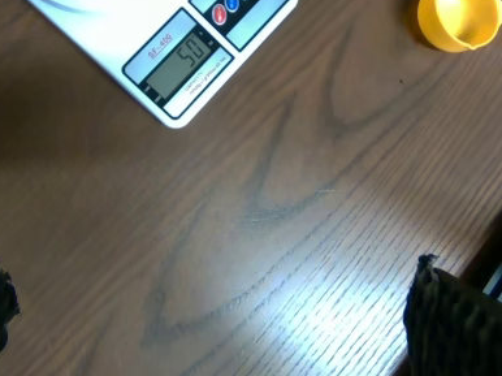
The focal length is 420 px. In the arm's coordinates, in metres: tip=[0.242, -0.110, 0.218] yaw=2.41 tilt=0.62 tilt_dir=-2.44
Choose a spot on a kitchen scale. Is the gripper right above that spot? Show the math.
Kitchen scale: pixel (172, 24)
Spot straight below the gripper: (182, 235)
Offset right in the picture ≈ -0.013 m
Offset up in the picture ≈ 0.155 m
Picture right, in the arm's axes = (cos(yaw), sin(yaw)) = (cos(2.41), sin(2.41)) = (-0.744, 0.668)
Picture up, in the arm's axes = (-sin(yaw), cos(yaw)) = (-0.668, -0.744)
Move = offset right · picture right + offset up · picture up = -0.013 · (-0.744, 0.668) + 0.155 · (-0.668, -0.744) = (-0.094, -0.124) m
New position = tip + move = (0.242, -0.110) + (-0.094, -0.124) = (0.148, -0.234) m
Length of the move = √((-0.094)² + (-0.124)²) = 0.156 m
Lined up (within 0.02 m)? 0.156 ≥ 0.02, so no
